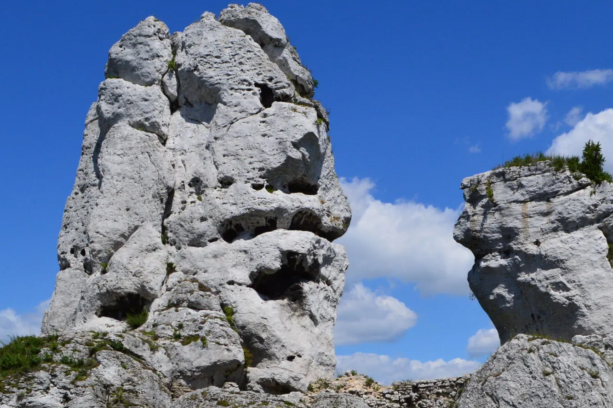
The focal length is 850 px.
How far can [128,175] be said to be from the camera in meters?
31.1

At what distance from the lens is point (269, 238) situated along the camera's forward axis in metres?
29.1

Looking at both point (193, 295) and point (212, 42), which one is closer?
point (193, 295)

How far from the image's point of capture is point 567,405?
21.7 meters

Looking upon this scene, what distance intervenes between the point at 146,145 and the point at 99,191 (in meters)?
2.33

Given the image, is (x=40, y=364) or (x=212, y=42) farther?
(x=212, y=42)

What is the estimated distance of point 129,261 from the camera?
2950 cm

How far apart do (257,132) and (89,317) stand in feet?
27.7

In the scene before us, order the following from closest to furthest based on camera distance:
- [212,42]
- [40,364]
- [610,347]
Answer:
1. [40,364]
2. [610,347]
3. [212,42]

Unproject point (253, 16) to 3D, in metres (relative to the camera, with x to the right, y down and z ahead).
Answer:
(-1.93, -7.04, 33.01)

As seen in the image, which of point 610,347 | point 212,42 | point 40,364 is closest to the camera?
point 40,364

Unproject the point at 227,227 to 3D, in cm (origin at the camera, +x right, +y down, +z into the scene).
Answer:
(-266, 83, 2975)

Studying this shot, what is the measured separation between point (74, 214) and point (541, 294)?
16937mm

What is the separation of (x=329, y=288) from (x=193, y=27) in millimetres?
11275

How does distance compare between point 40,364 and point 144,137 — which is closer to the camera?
point 40,364

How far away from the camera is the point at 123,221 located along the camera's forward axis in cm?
3036

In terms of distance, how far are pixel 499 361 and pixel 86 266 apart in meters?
15.1

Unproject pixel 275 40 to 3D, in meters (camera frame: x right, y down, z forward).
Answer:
(-1.13, -6.20, 33.08)

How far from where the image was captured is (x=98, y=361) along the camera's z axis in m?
22.7

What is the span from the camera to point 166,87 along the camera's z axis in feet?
108

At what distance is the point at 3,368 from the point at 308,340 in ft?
32.2

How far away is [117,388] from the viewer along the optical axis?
73.2ft

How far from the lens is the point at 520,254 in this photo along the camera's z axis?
95.6 ft
